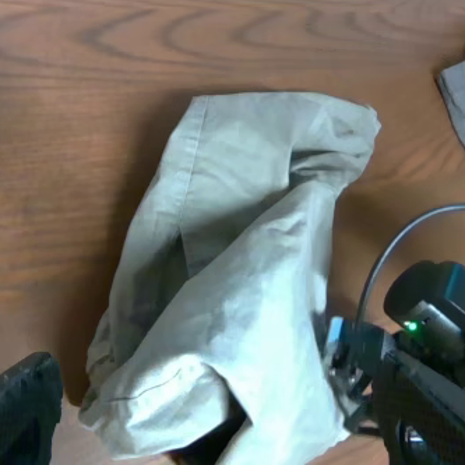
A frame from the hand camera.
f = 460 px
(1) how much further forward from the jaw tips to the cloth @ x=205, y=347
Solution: 17.0 centimetres
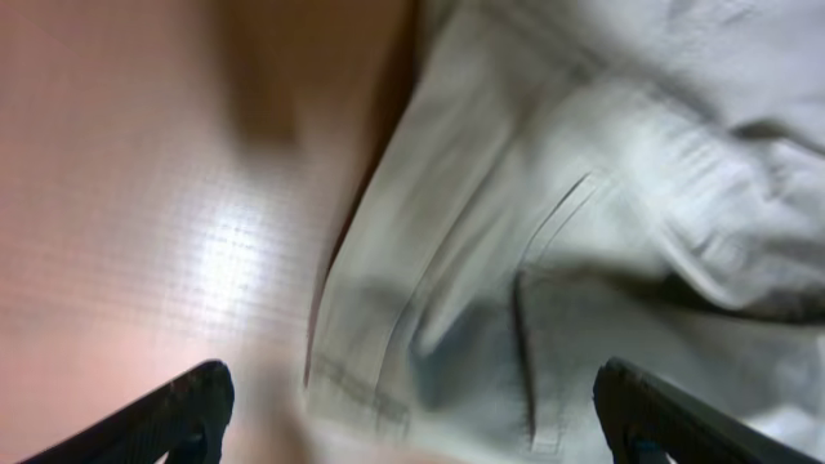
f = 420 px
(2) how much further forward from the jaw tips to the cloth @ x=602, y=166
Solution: 11.9 centimetres
